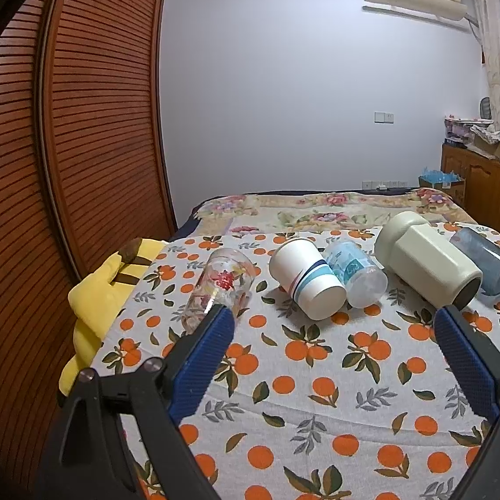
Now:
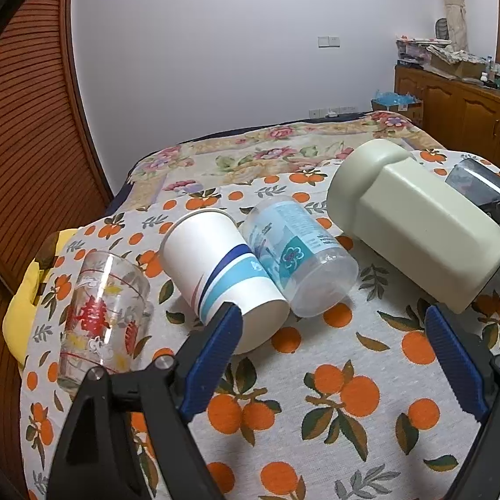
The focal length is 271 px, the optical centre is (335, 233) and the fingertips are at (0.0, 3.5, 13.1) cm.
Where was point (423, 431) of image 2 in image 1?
[414, 374]
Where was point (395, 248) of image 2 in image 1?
[411, 272]
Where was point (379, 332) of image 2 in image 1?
[396, 321]
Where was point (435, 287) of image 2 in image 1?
[431, 296]
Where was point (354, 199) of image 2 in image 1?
[391, 243]
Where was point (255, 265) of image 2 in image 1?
[330, 270]
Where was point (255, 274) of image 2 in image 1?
[330, 274]
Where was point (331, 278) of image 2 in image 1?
[371, 284]
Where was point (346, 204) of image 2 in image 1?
[386, 246]
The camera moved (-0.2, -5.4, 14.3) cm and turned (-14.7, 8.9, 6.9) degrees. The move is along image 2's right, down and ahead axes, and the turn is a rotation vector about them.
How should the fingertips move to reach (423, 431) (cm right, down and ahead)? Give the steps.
Same point in image 1: (414, 374)
Lens distortion: too large to triangulate
Estimated depth ≈ 12.5 cm
Right of the camera ≈ 5.3 cm
Down from the camera ≈ 12.0 cm
Offset = (right, down, depth) - fingertips = (5.3, 12.0, 12.5) - (0.0, 3.5, 13.1) = (5.3, 8.5, -0.6) cm
Between the fingers? no
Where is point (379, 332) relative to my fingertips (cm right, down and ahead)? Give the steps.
Same point in image 1: (396, 321)
Lens distortion: small
Without the rotation = (396, 321) rotated by (14.7, -8.9, -6.9) degrees = (356, 243)
Shift in y = 243 - 332 = -89 px
Pixels from centre = 243 - 233 = 10 px
Depth = (focal length × move down - pixels from centre × move ahead) / shift = (271 × (-5.4) - 10 × 14.3) / (-89) = (-1463.4 - 143) / (-89) = -1606.4 / (-89) = 18.0 cm
Right of the camera ≈ 3.1 cm
Down from the camera ≈ 6.9 cm
Offset = (right, down, depth) - fingertips = (3.1, 6.9, 18.0) - (0.0, 3.5, 13.1) = (3.1, 3.4, 4.9) cm
Between the fingers? no
